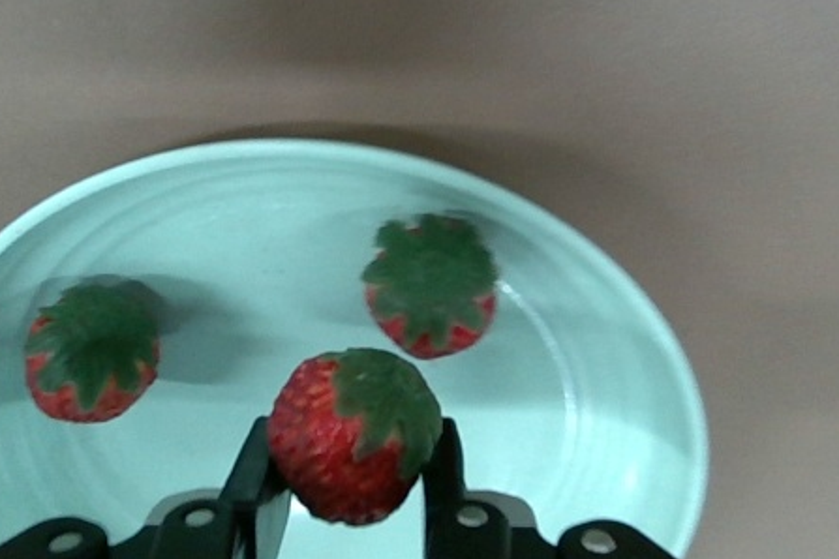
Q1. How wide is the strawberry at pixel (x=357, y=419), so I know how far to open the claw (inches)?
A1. 1.2in

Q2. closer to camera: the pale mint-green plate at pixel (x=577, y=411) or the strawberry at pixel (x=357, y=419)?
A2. The strawberry

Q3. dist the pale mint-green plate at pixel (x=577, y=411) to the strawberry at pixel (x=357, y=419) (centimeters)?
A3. 8.5cm

